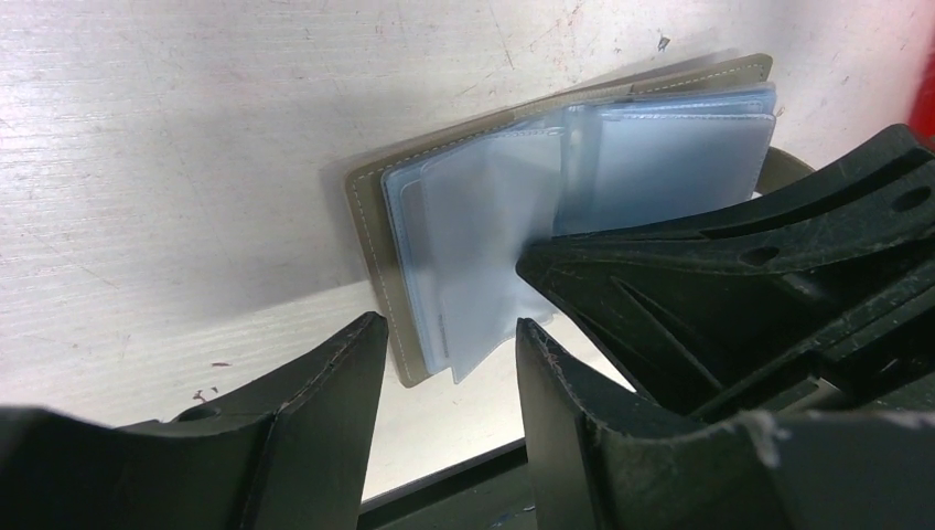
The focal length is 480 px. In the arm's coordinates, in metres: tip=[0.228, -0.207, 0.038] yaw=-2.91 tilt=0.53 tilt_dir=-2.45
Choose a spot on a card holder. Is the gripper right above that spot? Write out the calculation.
Card holder: at (376, 236)
Where the gripper would land: (418, 281)
Gap right in the picture: about -0.011 m
Gap up in the picture: about 0.018 m
Picture right, in the arm's axes = (cos(yaw), sin(yaw)) = (cos(-2.91), sin(-2.91)) = (-0.973, -0.230)
Picture up, in the arm's axes = (-sin(yaw), cos(yaw)) = (0.230, -0.973)
Move = gap right * picture right + gap up * picture up = -0.011 * (-0.973, -0.230) + 0.018 * (0.230, -0.973) = (0.015, -0.015) m
Target = tip + move = (0.228, -0.207) + (0.015, -0.015) = (0.243, -0.222) m
Length of the move = sqrt(0.015^2 + (-0.015)^2) = 0.021 m
Lined up (within 0.02 m)? 0.021 >= 0.02, so no
